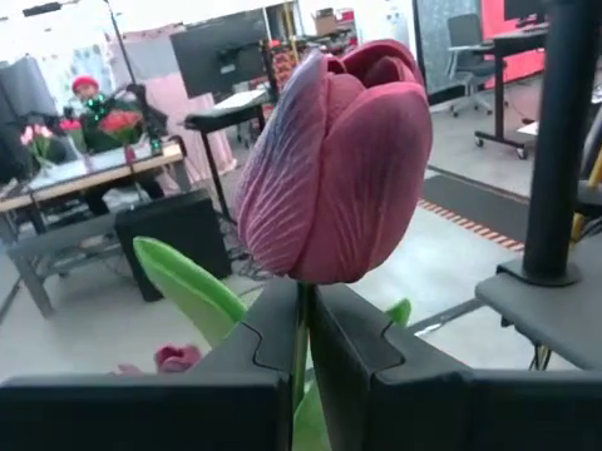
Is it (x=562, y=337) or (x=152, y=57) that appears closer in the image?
(x=562, y=337)

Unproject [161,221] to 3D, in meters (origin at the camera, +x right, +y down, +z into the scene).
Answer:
(-0.771, -0.025, 2.198)

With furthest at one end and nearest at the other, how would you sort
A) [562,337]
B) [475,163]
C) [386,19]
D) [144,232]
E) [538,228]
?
[386,19]
[475,163]
[144,232]
[538,228]
[562,337]

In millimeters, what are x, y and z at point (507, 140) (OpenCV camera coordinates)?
(1901, -785, 3904)

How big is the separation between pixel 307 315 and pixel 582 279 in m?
0.575

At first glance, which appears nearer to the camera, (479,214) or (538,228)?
(538,228)

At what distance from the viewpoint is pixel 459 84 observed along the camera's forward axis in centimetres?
542.9

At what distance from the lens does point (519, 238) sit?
8.591 feet

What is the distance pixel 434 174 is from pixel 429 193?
44.2 centimetres

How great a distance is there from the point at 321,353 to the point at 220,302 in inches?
1.71

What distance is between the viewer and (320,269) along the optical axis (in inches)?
3.50

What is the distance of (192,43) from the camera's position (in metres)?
2.135

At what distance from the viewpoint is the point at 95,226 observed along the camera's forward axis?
2331mm

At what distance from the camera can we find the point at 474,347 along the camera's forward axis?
183.6 cm

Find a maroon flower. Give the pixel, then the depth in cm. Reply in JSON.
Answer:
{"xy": [337, 163], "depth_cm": 8.3}

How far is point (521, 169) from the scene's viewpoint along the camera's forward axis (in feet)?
11.902

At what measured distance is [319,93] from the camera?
0.083 meters

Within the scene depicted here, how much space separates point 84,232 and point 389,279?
5.885 feet
